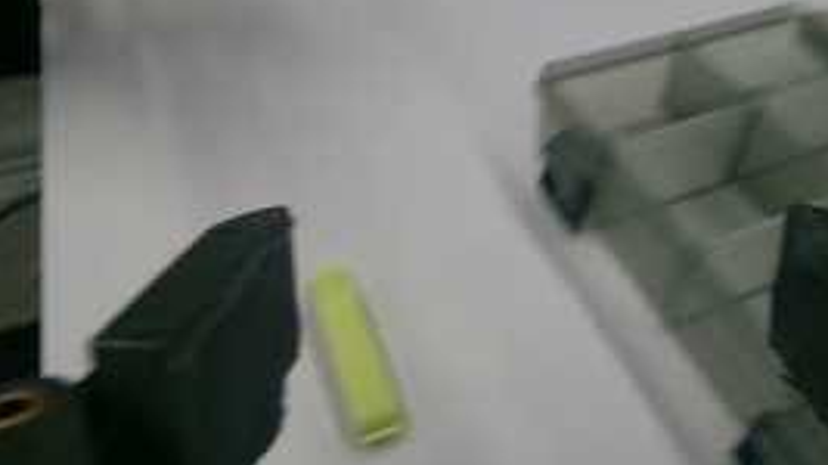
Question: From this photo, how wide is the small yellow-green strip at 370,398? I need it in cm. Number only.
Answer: 1.5

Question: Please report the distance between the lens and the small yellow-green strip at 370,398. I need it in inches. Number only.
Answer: 7.8

